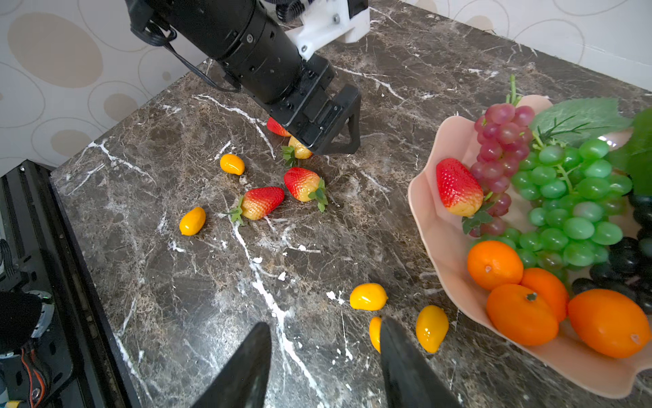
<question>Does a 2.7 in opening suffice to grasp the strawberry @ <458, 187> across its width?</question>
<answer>yes</answer>
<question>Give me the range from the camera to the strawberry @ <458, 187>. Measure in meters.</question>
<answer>Somewhere near 0.233 m.</answer>
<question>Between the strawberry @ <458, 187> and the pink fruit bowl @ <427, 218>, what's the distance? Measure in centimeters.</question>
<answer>Around 4.4 cm.</answer>
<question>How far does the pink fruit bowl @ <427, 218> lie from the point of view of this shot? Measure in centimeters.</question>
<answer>Depth: 23.5 cm.</answer>
